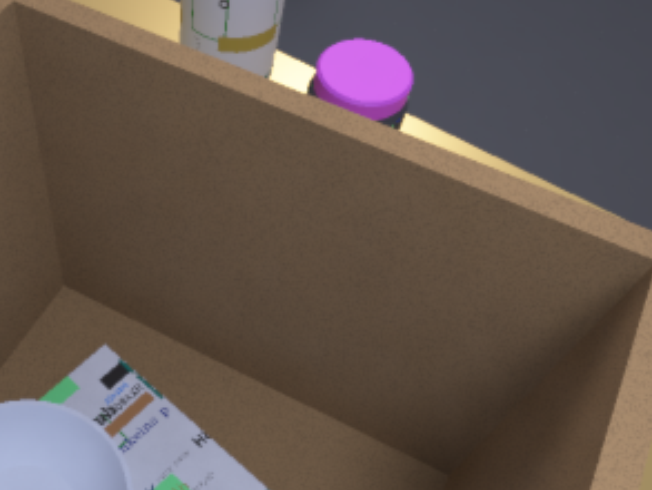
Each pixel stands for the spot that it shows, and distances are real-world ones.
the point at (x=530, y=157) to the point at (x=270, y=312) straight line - 1306 millimetres
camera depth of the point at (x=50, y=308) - 481 millimetres
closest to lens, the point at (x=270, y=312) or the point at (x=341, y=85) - the point at (x=270, y=312)
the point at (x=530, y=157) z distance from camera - 1640 millimetres
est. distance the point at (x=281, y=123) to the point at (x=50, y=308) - 246 millimetres
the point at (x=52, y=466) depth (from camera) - 401 millimetres
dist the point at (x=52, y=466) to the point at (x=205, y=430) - 96 millimetres
